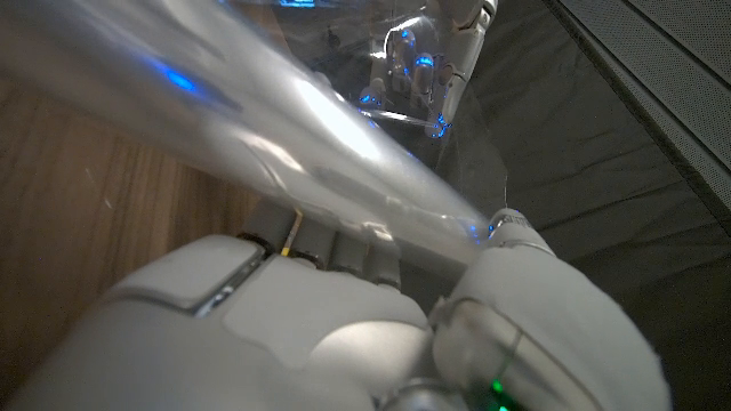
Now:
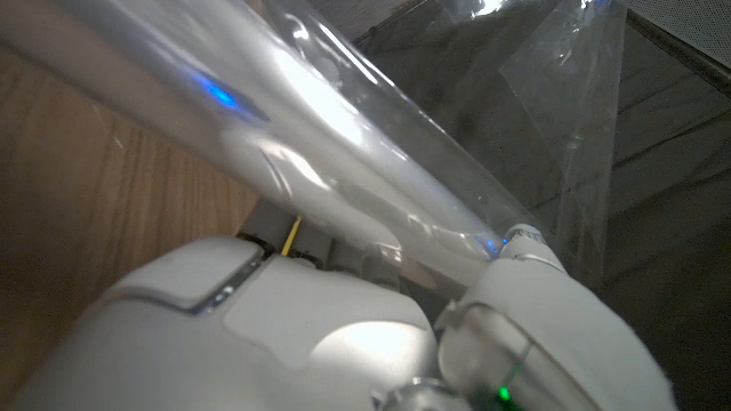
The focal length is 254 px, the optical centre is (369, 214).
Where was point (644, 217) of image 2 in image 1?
[592, 268]
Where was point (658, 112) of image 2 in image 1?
[619, 173]
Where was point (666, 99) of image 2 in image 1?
[627, 163]
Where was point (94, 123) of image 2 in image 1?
[85, 193]
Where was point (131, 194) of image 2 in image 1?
[116, 260]
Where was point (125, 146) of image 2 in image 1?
[113, 209]
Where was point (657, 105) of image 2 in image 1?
[619, 167]
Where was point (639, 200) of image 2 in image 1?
[590, 252]
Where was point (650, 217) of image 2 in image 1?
[596, 269]
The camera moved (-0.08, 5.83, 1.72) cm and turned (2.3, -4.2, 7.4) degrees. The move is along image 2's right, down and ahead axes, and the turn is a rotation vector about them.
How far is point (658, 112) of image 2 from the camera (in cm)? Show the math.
Match in image 1: (619, 173)
Lens distortion: small, but non-square pixels can throw off triangulation
Depth by eye ≈ 54.8 cm
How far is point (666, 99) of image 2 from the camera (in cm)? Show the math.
Match in image 1: (627, 163)
Lens distortion: small, but non-square pixels can throw off triangulation
Depth by eye ≈ 55.3 cm
